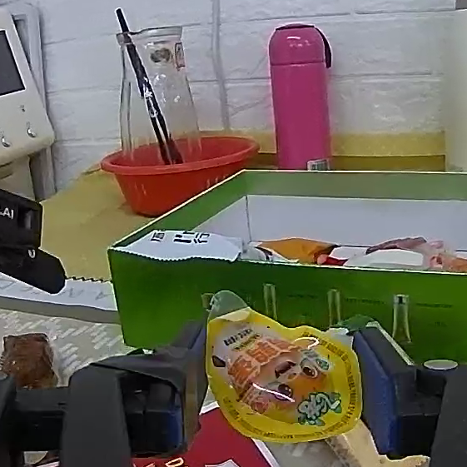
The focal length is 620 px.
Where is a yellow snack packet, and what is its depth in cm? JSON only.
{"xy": [282, 372], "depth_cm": 12.7}
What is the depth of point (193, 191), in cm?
67.4
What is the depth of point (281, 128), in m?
0.711
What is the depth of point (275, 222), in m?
0.567
